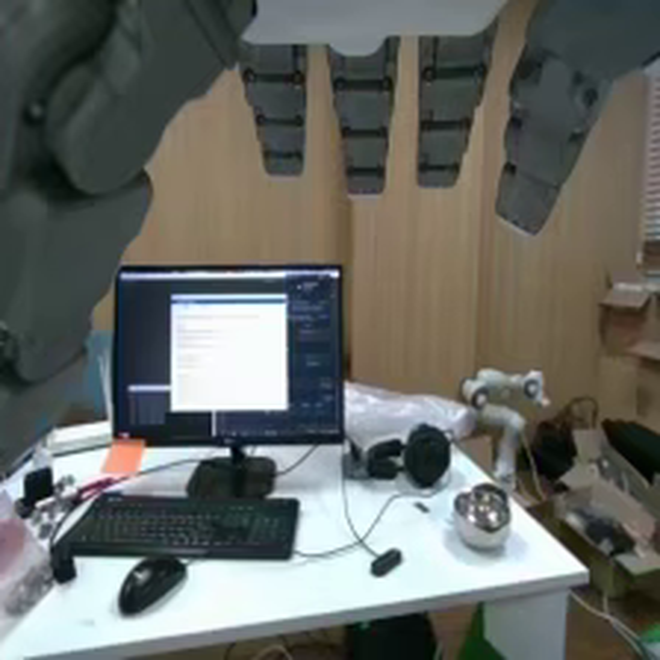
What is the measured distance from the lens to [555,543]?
78.0 cm

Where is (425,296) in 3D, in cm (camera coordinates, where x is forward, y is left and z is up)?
(263.5, -59.5, 16.0)

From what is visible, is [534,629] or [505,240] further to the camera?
[505,240]

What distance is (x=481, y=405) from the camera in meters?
2.534

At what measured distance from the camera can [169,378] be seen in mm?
958

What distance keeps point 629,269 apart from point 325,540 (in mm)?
3181

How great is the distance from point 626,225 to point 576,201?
0.415 meters

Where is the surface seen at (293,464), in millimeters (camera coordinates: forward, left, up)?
(1064, 109, -269)

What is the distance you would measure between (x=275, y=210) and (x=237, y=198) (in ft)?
0.814

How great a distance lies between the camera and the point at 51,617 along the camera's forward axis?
0.620m

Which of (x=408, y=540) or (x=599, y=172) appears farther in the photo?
(x=599, y=172)

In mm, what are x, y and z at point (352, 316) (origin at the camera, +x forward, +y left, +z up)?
(2630, -115, 59)

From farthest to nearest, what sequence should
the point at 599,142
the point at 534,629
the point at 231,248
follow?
the point at 599,142
the point at 231,248
the point at 534,629

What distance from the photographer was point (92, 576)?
698 millimetres

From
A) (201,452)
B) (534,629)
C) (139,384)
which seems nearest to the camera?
(534,629)

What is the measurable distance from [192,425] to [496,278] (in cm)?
253.4

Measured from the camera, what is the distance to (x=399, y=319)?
2.636 meters

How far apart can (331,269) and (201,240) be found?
1.839 m

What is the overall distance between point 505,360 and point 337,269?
2.393 metres

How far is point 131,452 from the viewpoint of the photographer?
92.7 cm

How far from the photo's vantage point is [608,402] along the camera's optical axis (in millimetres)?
2940

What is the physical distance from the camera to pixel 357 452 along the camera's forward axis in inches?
42.24

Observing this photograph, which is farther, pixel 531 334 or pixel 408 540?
pixel 531 334
